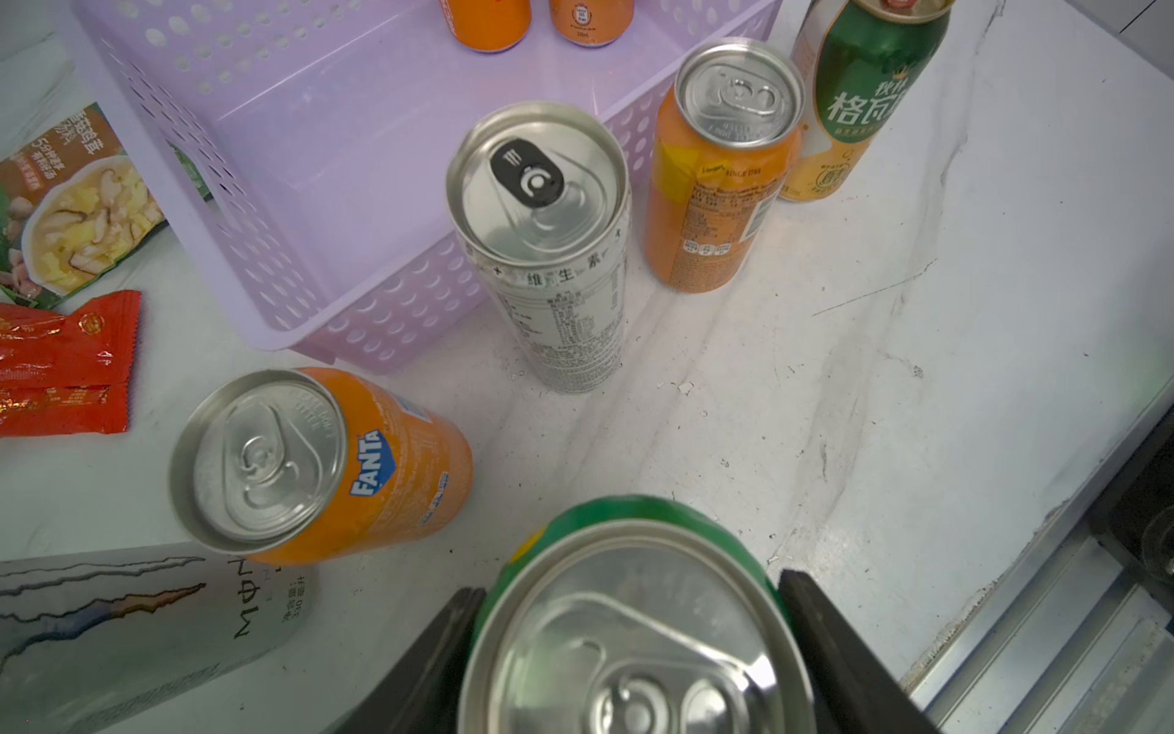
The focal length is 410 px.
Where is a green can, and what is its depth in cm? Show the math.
Pixel: (636, 642)
Opposite edges: (479, 614), (782, 614)
Apparent size = 782 - 479 = 303 px
Actual size ≈ 5.3 cm
Depth = focal length · actual size / apparent size = 410 · 5.3 / 303 = 7.2 cm
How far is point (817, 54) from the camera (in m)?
0.20
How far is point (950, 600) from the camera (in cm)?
22.5
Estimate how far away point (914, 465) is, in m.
0.24
